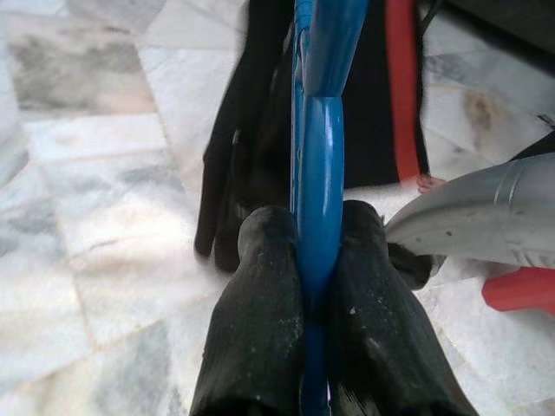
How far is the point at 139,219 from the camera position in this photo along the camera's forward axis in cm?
77.1

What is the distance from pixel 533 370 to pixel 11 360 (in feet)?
3.672

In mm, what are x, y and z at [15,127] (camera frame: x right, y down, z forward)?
(-624, -200, 805)

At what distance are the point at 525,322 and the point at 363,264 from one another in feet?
3.377

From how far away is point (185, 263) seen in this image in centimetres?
75.2

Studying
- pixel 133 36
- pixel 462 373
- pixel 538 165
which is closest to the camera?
pixel 538 165

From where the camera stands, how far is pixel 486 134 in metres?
1.115

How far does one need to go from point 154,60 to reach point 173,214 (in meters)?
0.463

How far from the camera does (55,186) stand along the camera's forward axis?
2.513ft

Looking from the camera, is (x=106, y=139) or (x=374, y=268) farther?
(x=106, y=139)

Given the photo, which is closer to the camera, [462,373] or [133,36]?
[462,373]

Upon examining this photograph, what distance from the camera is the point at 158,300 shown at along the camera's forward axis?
2.341 ft

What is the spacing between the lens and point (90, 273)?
710 millimetres

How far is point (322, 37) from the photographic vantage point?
6.2 centimetres

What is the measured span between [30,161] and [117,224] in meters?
0.255

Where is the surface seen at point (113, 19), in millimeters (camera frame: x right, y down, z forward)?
(-474, -550, 972)

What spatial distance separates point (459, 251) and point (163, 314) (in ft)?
1.881

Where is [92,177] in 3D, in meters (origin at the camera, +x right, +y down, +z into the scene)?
(-0.431, -0.081, 0.790)

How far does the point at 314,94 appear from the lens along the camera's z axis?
0.071m

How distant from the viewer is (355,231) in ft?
0.259

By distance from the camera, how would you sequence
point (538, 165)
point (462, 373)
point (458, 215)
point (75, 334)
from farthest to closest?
point (462, 373)
point (75, 334)
point (458, 215)
point (538, 165)

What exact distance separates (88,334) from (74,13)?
2.858ft

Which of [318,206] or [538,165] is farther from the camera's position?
[538,165]
